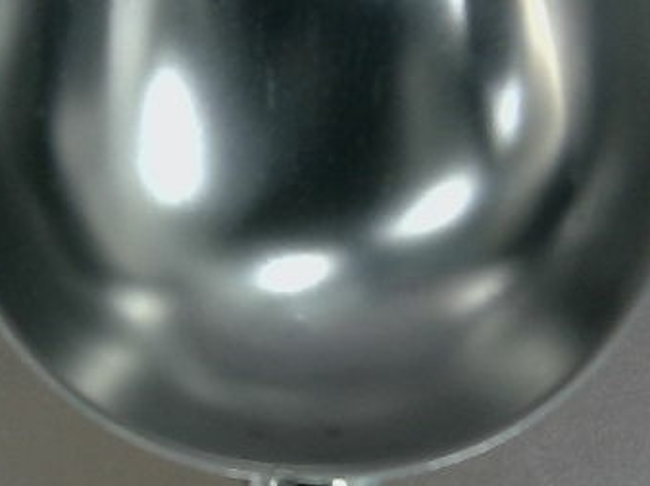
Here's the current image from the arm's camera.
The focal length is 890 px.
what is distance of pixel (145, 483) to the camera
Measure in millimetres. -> 274
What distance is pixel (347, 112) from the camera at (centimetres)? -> 11.7
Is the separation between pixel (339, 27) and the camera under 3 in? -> No.
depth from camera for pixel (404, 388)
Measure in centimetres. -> 10.9
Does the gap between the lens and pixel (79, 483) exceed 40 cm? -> No.
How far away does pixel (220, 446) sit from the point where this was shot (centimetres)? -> 10.2
